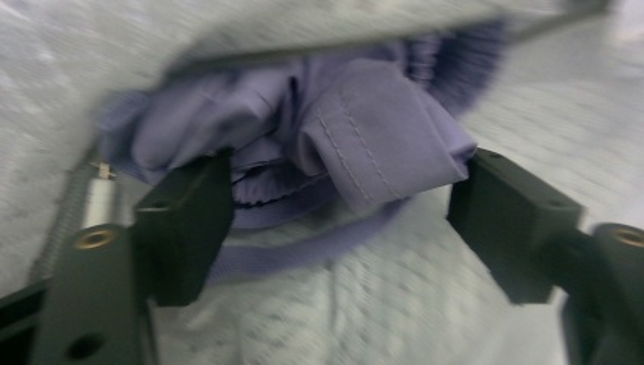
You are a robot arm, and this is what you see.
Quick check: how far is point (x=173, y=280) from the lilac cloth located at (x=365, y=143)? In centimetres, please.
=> ~5.4 centimetres.
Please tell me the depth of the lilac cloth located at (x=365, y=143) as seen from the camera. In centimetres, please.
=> ~8.2 centimetres.
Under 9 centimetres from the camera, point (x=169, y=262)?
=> Yes.
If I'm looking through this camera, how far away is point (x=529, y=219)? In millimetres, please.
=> ~70 millimetres.
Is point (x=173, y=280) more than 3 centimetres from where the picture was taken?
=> Yes.
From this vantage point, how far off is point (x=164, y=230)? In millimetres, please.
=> ~68 millimetres.
